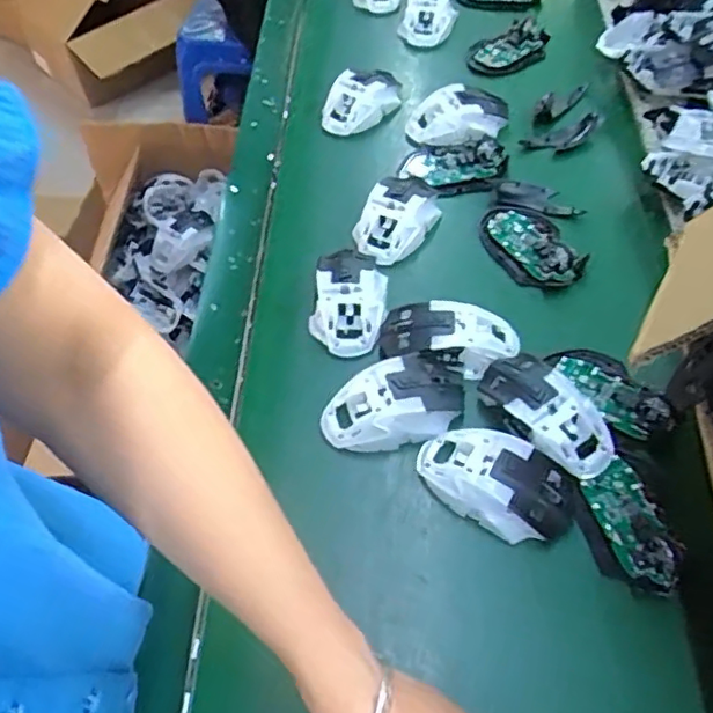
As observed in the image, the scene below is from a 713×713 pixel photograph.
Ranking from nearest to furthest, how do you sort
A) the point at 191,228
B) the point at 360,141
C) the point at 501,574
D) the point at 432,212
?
the point at 501,574 < the point at 432,212 < the point at 360,141 < the point at 191,228

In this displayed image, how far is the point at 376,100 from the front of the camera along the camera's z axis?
78.0 centimetres

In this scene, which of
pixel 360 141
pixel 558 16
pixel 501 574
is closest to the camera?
pixel 501 574

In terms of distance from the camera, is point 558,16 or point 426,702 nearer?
point 426,702

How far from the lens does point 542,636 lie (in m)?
0.464

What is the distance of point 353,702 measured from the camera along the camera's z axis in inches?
12.74

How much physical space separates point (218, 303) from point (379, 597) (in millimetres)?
308

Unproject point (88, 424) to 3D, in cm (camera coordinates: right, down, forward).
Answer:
(-12.2, 3.1, 31.7)

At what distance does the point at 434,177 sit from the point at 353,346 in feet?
0.769

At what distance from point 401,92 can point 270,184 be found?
0.676 feet

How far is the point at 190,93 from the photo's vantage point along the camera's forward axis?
1.593 m

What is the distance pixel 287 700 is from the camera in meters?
0.466

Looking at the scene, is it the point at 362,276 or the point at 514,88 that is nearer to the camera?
the point at 362,276

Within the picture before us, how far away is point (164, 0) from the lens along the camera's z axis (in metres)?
1.915

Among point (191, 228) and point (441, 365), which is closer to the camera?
point (441, 365)

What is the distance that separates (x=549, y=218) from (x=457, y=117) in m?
0.156

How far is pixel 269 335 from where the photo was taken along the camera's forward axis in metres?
0.669

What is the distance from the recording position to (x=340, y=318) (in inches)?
24.07

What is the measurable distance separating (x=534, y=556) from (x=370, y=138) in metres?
0.504

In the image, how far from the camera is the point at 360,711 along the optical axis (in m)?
0.323

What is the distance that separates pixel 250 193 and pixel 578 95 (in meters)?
0.392

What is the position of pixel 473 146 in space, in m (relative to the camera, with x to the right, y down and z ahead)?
(0.123, -0.221, 0.730)

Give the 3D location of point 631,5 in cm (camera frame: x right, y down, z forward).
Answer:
(35.8, -45.7, 90.5)
